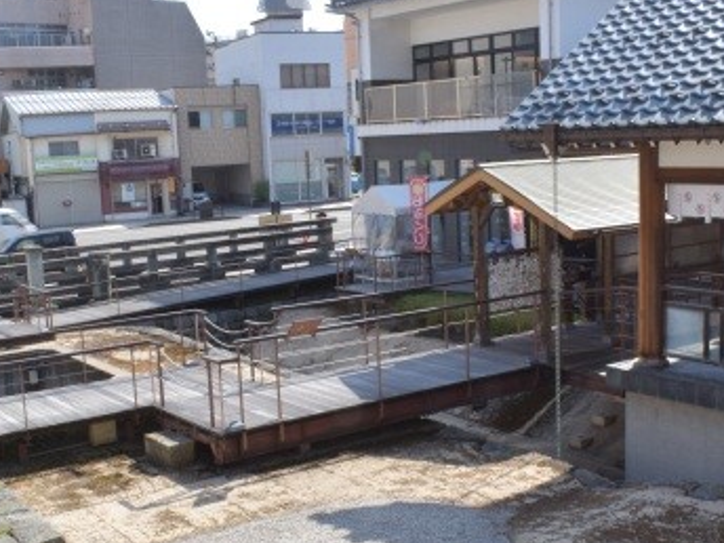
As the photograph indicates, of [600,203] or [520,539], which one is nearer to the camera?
[520,539]

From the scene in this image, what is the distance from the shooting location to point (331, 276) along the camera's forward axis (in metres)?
28.4

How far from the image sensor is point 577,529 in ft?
35.9

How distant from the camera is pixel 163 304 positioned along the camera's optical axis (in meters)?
25.2

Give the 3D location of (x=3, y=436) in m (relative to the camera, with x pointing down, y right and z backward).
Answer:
(2.18, -4.74, -14.47)

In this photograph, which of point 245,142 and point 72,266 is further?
point 245,142

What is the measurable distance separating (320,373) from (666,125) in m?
7.39

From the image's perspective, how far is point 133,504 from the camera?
1289 cm

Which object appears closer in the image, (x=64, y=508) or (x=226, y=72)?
(x=64, y=508)

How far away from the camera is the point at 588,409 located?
16150 millimetres

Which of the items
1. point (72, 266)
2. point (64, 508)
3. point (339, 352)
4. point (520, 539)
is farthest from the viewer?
point (72, 266)

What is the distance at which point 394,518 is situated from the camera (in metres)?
11.5

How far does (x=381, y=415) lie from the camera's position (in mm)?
15222

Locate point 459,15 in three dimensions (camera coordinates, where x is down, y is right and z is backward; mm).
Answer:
(-7094, 2713, -31254)

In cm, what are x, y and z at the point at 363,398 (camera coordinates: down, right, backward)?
(176, 1, -1527)

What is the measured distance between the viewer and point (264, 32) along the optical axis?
198 feet

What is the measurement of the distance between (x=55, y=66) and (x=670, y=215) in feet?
185

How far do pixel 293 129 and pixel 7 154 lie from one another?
1525cm

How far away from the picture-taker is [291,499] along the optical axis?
12.9 meters

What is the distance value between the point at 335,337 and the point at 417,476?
330 inches

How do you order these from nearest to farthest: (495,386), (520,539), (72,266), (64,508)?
(520,539)
(64,508)
(495,386)
(72,266)

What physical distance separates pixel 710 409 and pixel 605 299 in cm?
547

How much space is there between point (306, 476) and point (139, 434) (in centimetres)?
317
